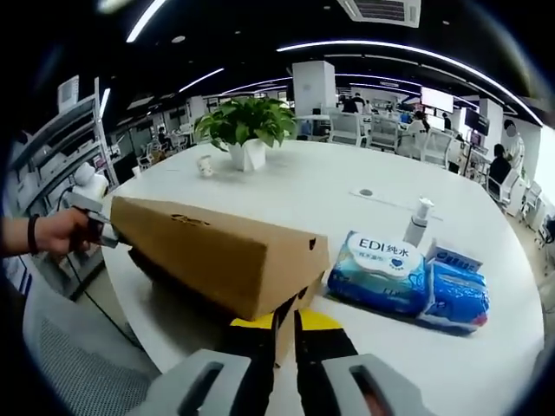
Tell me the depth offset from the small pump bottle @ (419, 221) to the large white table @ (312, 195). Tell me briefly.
Close to 26.1 cm.

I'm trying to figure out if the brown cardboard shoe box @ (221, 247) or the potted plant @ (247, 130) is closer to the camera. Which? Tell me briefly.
The brown cardboard shoe box.

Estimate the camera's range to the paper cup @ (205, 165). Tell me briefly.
Estimated at 67.3 cm.

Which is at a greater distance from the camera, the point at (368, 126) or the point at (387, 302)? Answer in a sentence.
The point at (368, 126), it's more distant.

